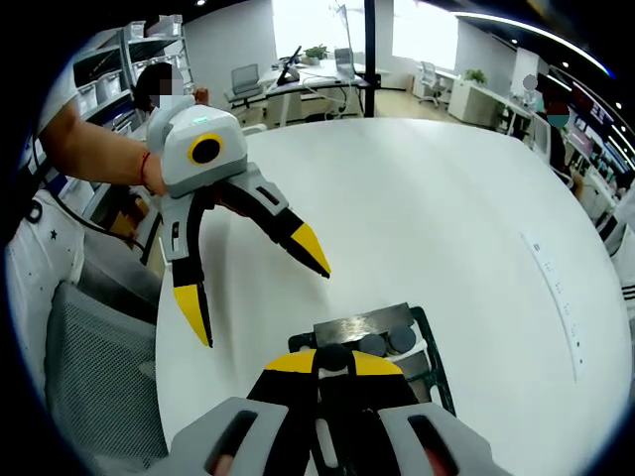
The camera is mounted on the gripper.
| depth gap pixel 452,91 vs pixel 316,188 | 193 centimetres |
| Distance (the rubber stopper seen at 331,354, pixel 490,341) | 20 centimetres |
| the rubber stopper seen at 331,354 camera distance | 12 centimetres |
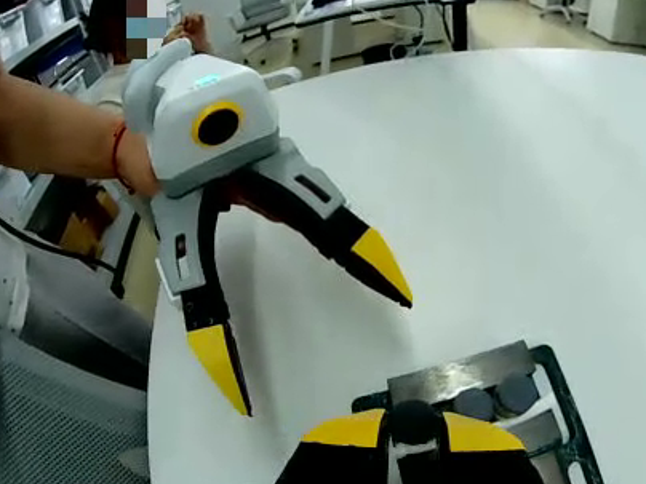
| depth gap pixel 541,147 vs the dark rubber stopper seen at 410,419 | 19 centimetres |
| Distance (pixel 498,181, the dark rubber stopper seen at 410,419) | 26 centimetres |
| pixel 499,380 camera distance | 15 centimetres |
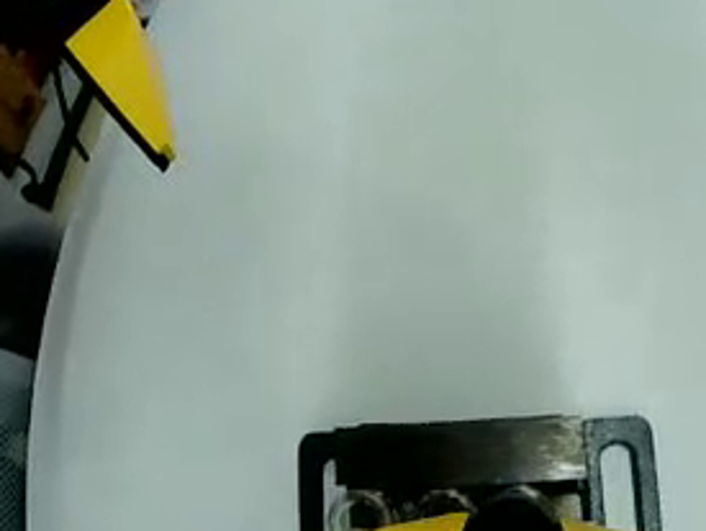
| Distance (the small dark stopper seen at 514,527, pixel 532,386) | 10 centimetres |
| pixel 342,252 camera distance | 25 centimetres |
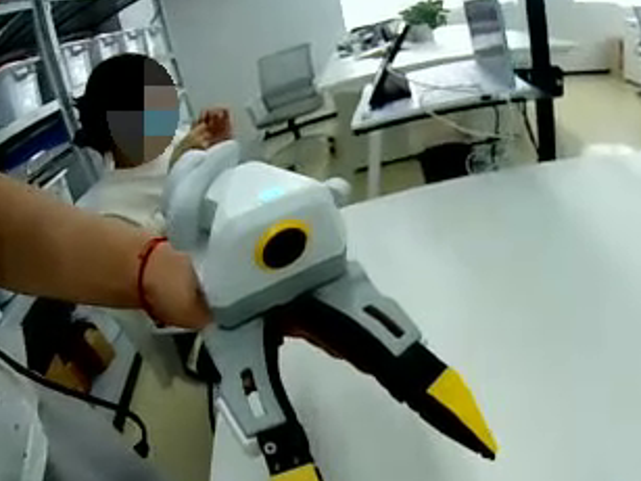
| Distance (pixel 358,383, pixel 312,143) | 352 centimetres |
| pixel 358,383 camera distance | 35 centimetres |
